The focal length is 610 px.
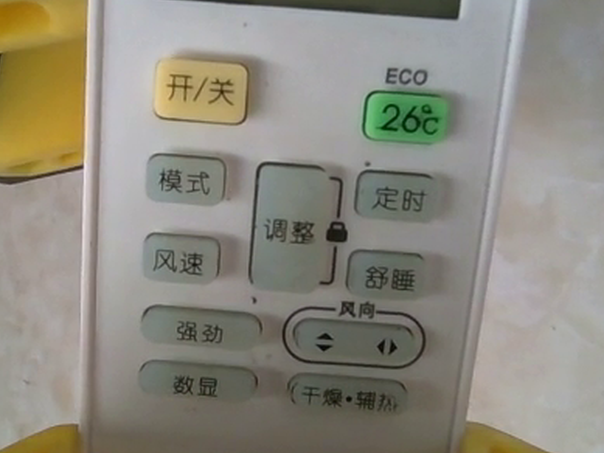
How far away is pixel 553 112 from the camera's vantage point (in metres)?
0.252

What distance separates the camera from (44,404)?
340mm

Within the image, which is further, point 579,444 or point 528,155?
point 528,155

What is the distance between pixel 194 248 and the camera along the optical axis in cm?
7.8

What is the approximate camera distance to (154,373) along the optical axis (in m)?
0.080

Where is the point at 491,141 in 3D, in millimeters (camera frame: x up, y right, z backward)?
(10, 23, -78)

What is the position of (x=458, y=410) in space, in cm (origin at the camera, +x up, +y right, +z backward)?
(-2.5, 2.1, -8.3)

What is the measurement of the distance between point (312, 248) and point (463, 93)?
2.6 centimetres

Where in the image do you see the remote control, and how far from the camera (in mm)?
[297, 165], 77 mm

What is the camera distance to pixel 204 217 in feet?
0.254

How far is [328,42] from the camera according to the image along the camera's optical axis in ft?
0.244

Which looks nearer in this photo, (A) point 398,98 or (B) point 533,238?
(A) point 398,98

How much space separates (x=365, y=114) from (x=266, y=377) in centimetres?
3.6

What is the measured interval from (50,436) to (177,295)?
0.090 ft

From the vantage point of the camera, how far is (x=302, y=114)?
76mm

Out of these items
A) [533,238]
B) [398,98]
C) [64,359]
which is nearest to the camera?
[398,98]

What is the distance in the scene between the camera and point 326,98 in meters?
0.076
